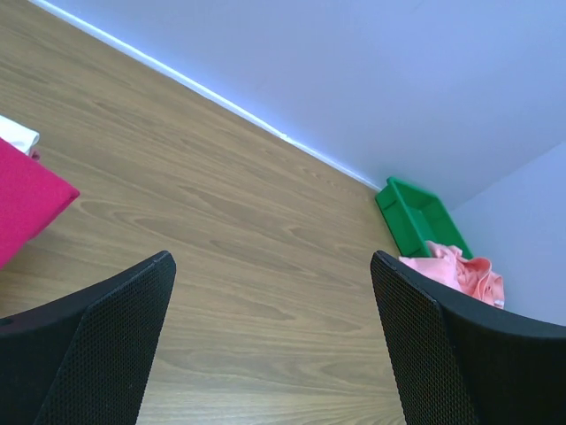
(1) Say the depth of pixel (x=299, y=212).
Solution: 60.5 cm
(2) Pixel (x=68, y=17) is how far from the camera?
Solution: 51.7 cm
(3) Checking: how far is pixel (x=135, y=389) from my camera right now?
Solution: 11.3 cm
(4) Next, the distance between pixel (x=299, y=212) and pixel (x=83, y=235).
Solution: 34.5 cm
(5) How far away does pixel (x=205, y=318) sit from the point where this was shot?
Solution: 38.1 cm
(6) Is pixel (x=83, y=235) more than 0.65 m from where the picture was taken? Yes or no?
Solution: no
